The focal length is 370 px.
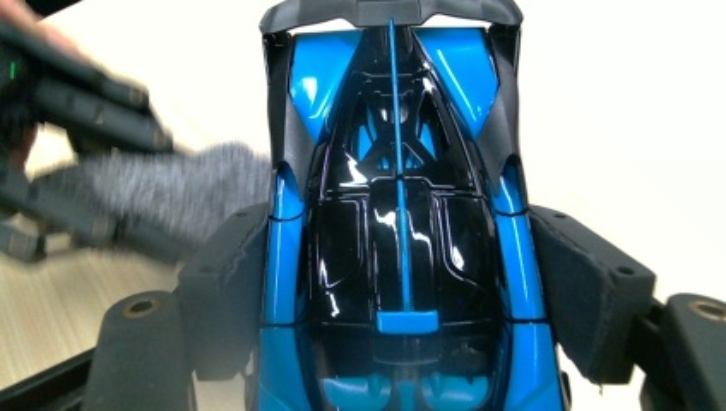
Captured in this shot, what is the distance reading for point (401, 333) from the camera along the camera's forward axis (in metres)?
0.076

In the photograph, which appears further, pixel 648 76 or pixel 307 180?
pixel 648 76

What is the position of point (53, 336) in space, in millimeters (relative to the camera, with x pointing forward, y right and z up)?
(218, -182, -78)

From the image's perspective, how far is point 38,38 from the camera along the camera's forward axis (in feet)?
0.458

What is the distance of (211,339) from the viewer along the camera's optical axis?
0.213ft

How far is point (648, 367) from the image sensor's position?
6.2cm

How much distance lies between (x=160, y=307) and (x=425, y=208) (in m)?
0.054

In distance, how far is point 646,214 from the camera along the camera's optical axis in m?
0.226

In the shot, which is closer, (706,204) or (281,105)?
(281,105)

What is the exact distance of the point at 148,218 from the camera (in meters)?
0.137

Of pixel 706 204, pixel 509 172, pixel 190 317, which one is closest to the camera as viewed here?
pixel 190 317

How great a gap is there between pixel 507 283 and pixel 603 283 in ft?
0.061

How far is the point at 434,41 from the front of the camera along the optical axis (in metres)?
0.089

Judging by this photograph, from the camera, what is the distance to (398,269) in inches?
3.12

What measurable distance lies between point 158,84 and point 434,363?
338 millimetres

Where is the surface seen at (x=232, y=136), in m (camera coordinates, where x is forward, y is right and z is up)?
(0.283, -0.099, 0.053)

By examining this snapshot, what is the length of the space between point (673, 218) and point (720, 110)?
0.104 m

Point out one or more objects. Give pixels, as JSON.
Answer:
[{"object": "thin grey wing", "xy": [389, 14]}]
